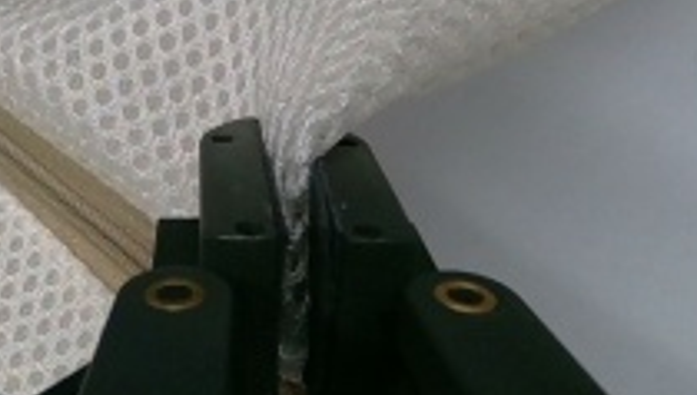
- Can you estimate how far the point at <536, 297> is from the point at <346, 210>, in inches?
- 4.5in
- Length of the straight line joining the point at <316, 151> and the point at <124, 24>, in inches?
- 1.7in
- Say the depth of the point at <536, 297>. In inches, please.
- 7.4in
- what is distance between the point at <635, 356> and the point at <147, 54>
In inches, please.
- 5.2in
